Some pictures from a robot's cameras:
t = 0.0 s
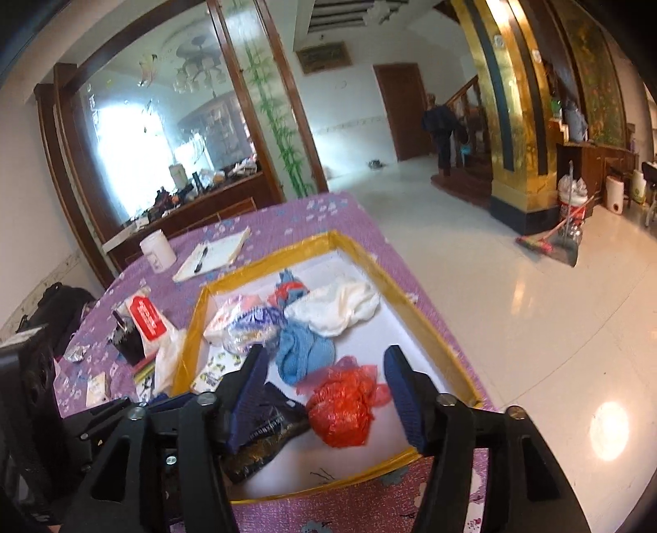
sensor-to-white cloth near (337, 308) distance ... 22.4 centimetres
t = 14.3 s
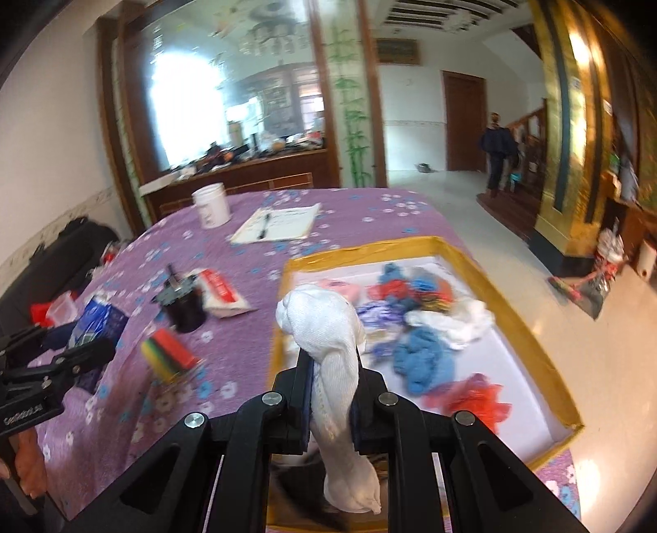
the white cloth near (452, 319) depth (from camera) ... 20.6 centimetres
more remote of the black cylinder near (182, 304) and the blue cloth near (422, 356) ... The black cylinder
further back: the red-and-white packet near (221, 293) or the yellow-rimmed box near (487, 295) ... The red-and-white packet
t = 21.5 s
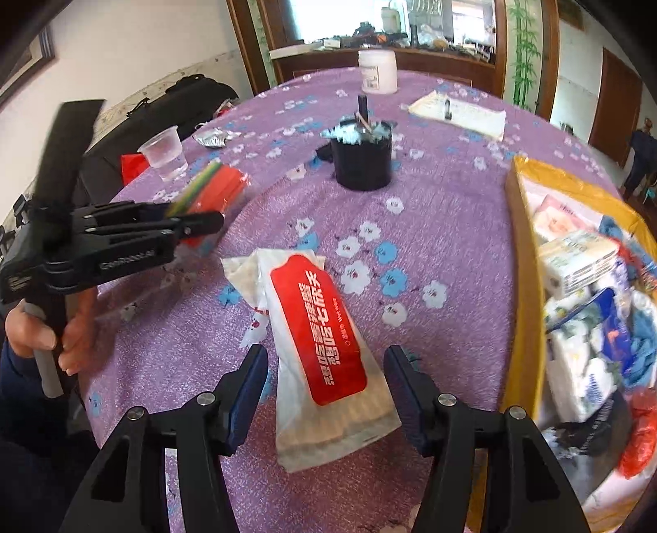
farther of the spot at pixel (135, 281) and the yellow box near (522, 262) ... The spot at pixel (135, 281)
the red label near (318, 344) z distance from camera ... 12.9 centimetres
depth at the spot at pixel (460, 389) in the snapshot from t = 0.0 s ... 13.2 centimetres
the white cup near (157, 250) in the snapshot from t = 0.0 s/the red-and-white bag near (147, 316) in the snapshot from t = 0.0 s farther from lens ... The white cup
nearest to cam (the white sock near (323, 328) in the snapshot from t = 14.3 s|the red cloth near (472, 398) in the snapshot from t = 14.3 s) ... The white sock
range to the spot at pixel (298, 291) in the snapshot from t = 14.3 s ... 11.4 centimetres
